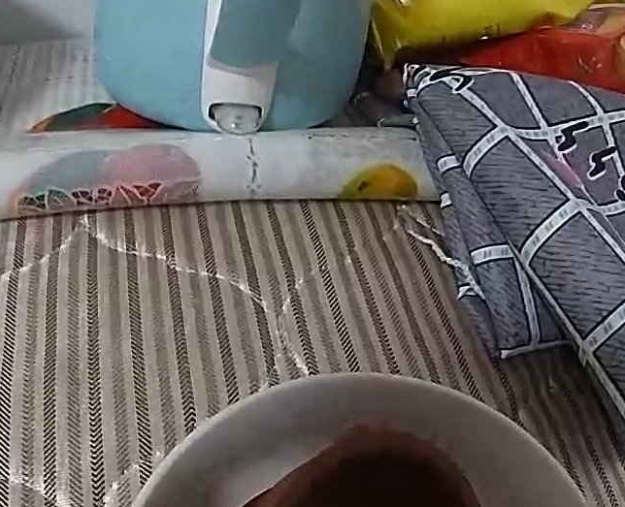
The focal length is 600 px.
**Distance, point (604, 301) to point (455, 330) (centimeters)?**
6.7

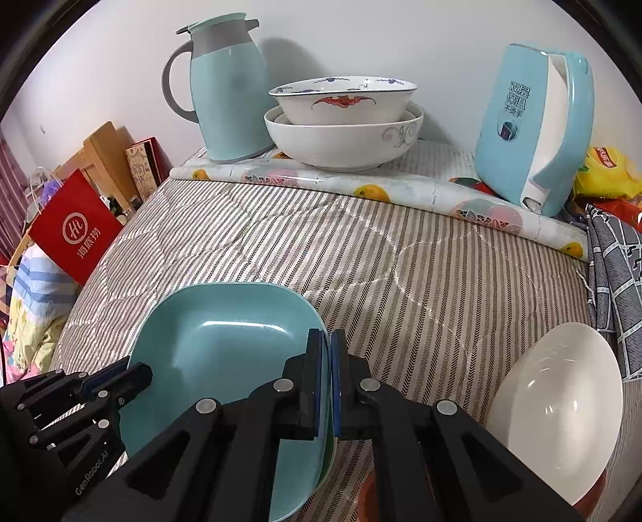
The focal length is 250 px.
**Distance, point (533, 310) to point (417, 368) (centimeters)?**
12.7

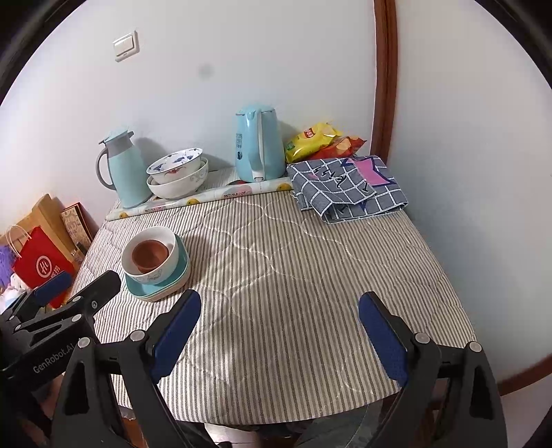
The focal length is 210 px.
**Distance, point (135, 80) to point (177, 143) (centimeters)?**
28.7

